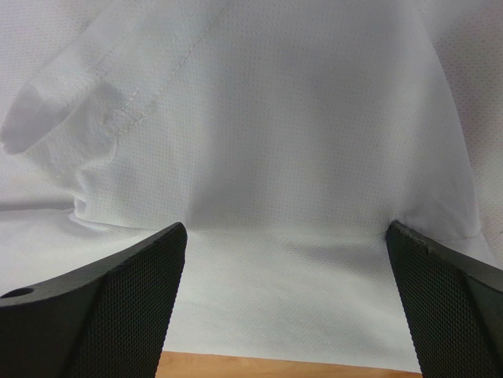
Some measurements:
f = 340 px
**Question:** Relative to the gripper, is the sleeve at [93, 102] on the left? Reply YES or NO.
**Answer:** YES

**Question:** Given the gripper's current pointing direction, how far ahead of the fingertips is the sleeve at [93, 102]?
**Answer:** About 3.6 centimeters.

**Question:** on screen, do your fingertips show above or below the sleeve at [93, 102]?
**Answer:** Below.

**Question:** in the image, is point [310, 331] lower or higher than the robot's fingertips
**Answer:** Lower.

